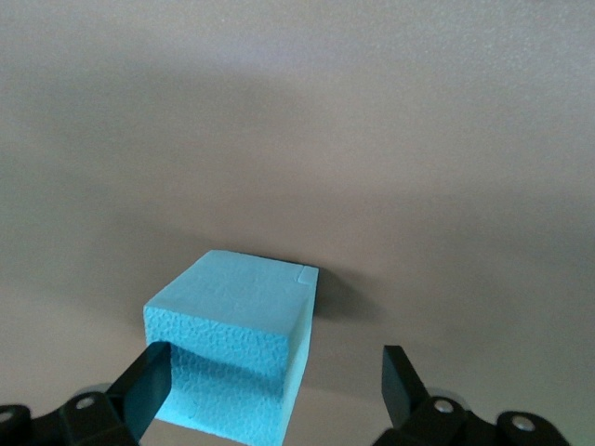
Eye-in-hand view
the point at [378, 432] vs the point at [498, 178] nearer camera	the point at [498, 178]
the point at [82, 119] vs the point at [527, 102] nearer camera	the point at [527, 102]
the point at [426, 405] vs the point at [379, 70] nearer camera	the point at [426, 405]
